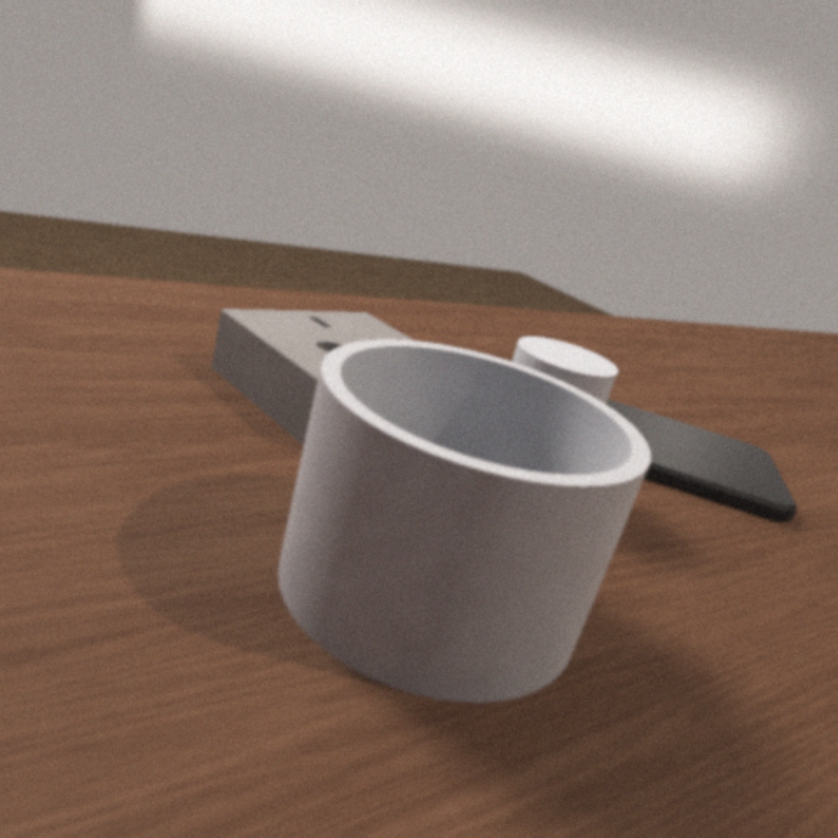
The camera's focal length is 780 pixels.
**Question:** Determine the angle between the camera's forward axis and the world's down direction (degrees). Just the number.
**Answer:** 69

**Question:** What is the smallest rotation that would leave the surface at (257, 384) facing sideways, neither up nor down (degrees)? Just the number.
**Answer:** 0

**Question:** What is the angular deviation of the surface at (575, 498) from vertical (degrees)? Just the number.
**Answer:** 0

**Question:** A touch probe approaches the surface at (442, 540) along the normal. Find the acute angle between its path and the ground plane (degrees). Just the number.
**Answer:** 0

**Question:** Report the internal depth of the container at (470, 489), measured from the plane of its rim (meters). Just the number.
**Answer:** 0.05

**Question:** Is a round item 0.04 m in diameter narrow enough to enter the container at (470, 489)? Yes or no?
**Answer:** yes

